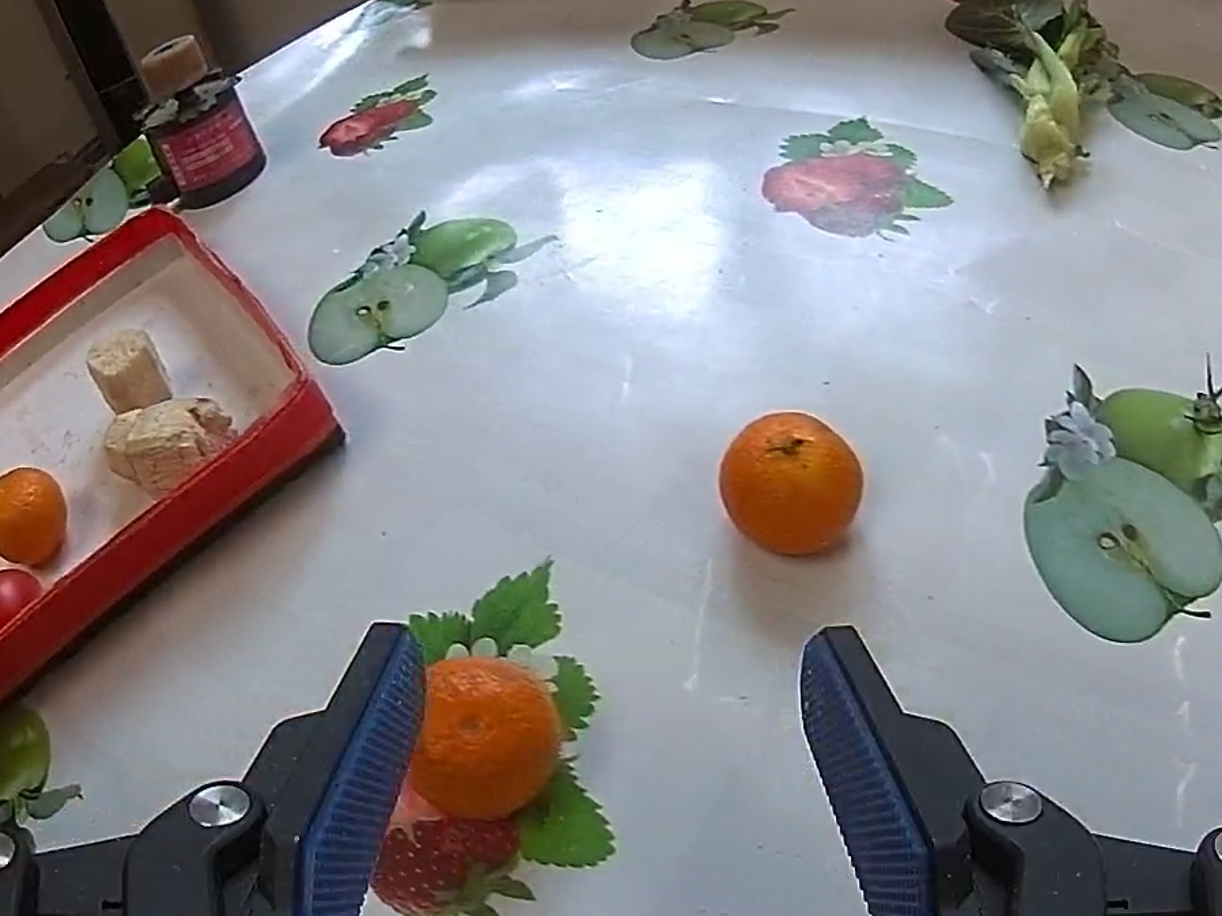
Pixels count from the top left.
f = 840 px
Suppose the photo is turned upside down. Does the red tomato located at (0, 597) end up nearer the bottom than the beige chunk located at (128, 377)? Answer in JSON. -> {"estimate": "no"}
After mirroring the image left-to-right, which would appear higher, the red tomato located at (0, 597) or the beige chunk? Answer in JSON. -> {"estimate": "the beige chunk"}
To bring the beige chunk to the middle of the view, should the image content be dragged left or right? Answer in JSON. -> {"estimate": "right"}
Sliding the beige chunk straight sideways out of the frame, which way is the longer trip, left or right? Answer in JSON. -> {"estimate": "right"}
